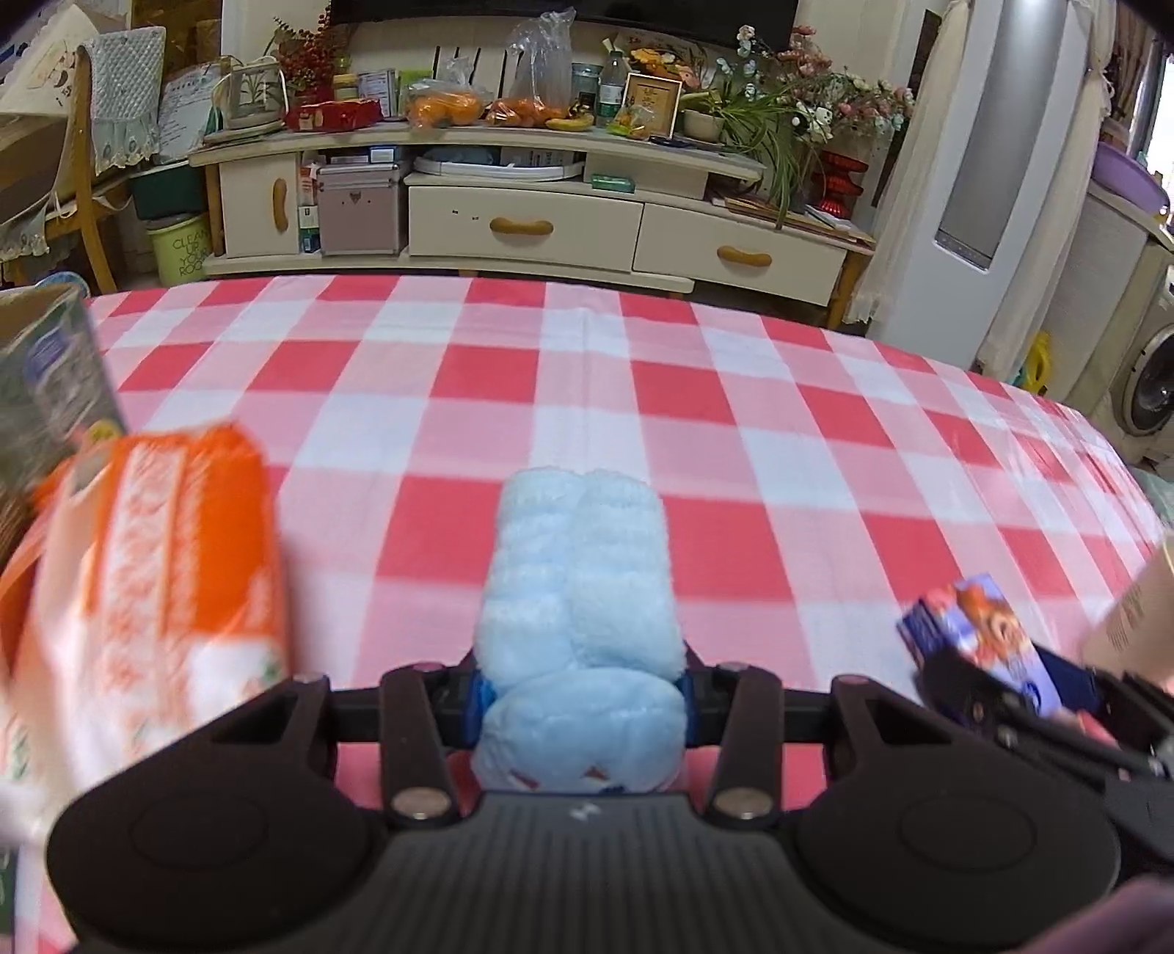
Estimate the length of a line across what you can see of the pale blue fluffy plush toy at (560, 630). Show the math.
Physical size ≈ 3.9 cm
Opposite edges: (476, 629), (680, 633)
Apparent size = √((680 − 476)² + (633 − 629)²) = 204 px
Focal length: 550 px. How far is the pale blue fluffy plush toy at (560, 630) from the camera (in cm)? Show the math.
Distance = focal length × physical size ÷ apparent size = 550 × 3.9 ÷ 204 = 10.5 cm
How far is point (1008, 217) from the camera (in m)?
0.827
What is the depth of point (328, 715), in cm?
8.3
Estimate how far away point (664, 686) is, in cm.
9.6
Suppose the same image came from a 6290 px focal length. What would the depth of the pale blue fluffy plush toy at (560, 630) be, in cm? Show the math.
Distance = focal length × physical size ÷ apparent size = 6290 × 3.9 ÷ 204 = 120.2 cm
